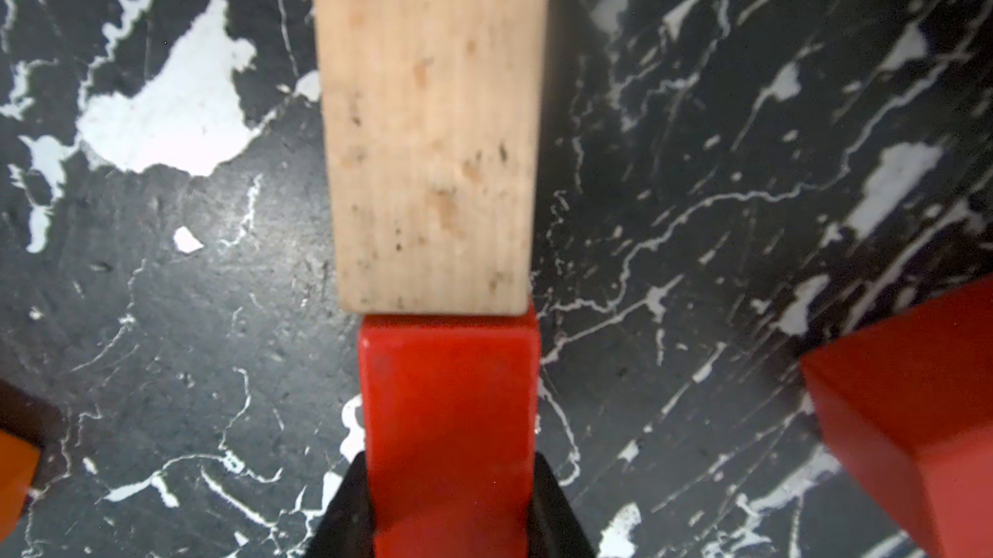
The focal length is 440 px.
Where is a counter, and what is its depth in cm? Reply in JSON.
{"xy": [121, 270], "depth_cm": 9.4}
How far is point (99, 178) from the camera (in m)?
0.088
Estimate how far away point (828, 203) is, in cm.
8.8
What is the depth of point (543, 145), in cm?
8.5
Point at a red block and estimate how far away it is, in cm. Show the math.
Position in the image: (449, 391)
Edges: (366, 466), (533, 460)
Span in pixels = sqrt((533 - 366)**2 + (466 - 460)**2) = 167 px
Real span ~ 2.6 cm
Depth = focal length * real span / span in pixels = 440 * 2.6 / 167 = 6.9 cm
